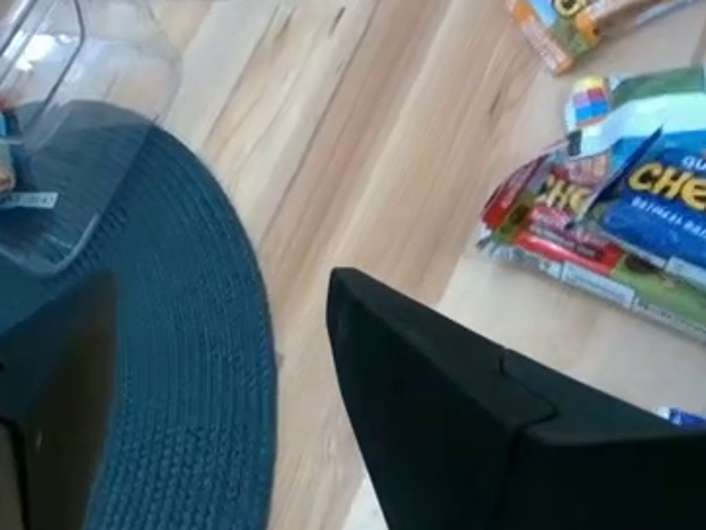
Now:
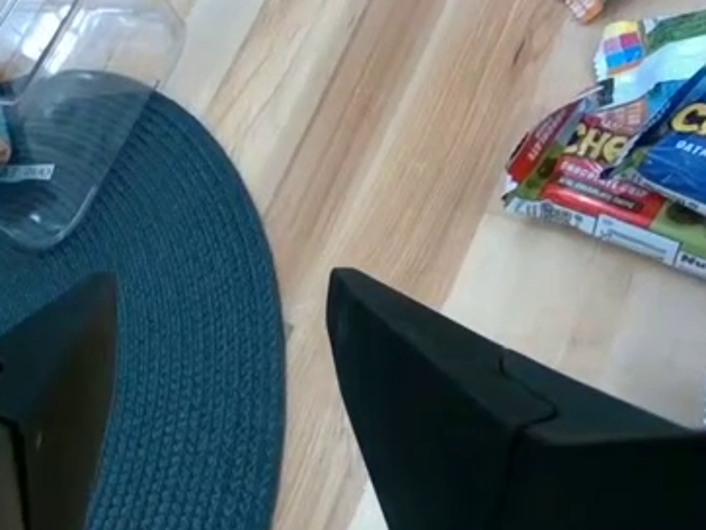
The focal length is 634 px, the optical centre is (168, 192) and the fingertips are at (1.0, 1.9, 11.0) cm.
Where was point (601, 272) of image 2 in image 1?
[566, 313]
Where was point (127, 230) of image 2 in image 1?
[128, 260]
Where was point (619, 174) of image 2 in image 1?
[582, 226]
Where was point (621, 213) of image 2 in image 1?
[584, 261]
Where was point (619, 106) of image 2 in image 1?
[586, 157]
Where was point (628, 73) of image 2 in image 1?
[595, 126]
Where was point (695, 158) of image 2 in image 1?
[648, 215]
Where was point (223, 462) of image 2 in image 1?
[217, 485]
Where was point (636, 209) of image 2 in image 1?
[598, 258]
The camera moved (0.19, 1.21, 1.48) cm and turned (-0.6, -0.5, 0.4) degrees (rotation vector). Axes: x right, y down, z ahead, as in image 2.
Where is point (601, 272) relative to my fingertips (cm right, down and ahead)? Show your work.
Match in image 1: (566, 313)
Lens distortion: small
With the camera's turn undone = (566, 313) rotated by (0.6, 0.5, -0.4) degrees = (574, 304)
Shift in y = 304 - 272 = 32 px
Pixels from centre = 304 - 192 = 112 px
Depth = (focal length * move down - pixels from centre * move ahead) / shift = (634 * 1.21 - 112 * 1.48) / 32 = (767.14 - 165.76) / 32 = 601.38 / 32 = 18.8 cm
Right of the camera ~ 13.0 cm
Down from the camera ~ 2.4 cm
From the fingertips = (right, down, depth) - fingertips = (13.0, 2.4, 18.8) - (1.0, 1.9, 11.0) = (12.0, 0.5, 7.8) cm
Is that point where the fingertips would close? no
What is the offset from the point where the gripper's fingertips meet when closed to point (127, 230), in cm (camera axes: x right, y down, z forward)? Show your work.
Match in image 1: (128, 260)
Lens distortion: small
With the camera's turn undone = (128, 260) rotated by (0.6, 0.5, -0.4) degrees = (134, 254)
Shift in y = 254 - 230 = 24 px
Pixels from centre = 254 - 192 = 62 px
Depth = (focal length * move down - pixels from centre * move ahead) / shift = (634 * 1.21 - 62 * 1.48) / 24 = (767.14 - 91.76) / 24 = 675.38 / 24 = 28.1 cm
Right of the camera = (x - centre x) * depth / focal length = (127 - 168) * 28.1 / 634 = -1.8 cm
Down from the camera = (y - centre y) * depth / focal length = (230 - 192) * 28.1 / 634 = 1.7 cm
From the fingertips = (right, down, depth) - fingertips = (-1.8, 1.7, 28.1) - (1.0, 1.9, 11.0) = (-2.8, -0.2, 17.1) cm
Is that point where the fingertips would close? no
